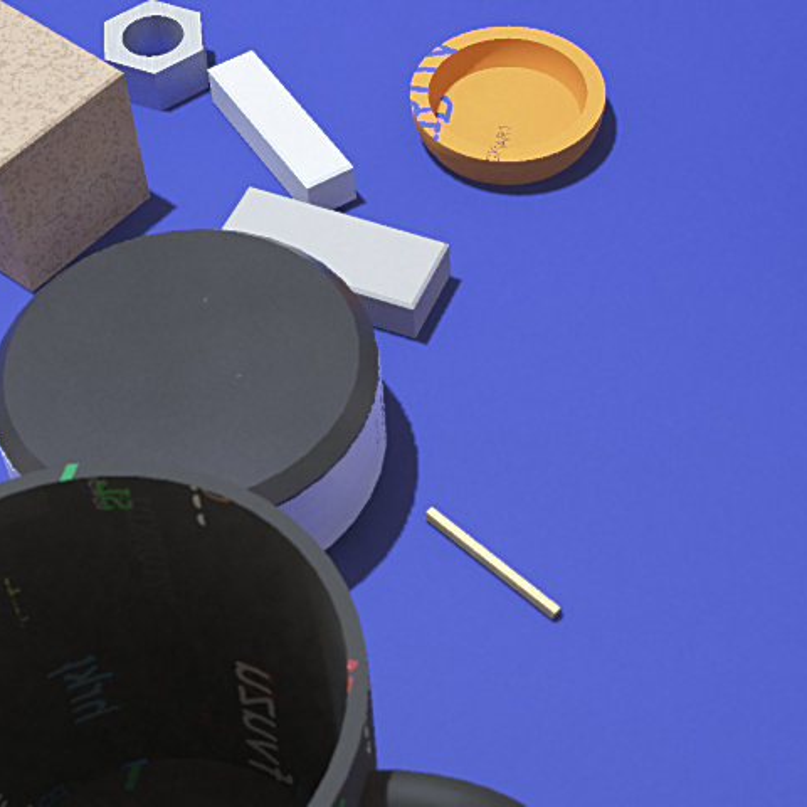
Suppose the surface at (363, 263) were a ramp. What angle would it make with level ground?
0°.
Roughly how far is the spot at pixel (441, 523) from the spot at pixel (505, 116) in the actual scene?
131 mm.
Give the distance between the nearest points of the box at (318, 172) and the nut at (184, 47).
6 mm.
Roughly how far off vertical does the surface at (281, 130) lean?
90°.
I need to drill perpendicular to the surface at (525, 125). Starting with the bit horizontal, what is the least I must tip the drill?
90°.
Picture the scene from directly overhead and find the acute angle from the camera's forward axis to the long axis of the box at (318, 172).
28°.
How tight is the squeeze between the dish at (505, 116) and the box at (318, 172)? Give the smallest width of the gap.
22 mm.
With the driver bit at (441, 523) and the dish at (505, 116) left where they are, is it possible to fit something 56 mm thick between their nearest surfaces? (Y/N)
Y.
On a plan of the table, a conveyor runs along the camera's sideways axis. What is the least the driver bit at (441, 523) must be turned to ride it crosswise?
41°.
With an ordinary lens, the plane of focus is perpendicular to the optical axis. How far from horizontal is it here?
38°.
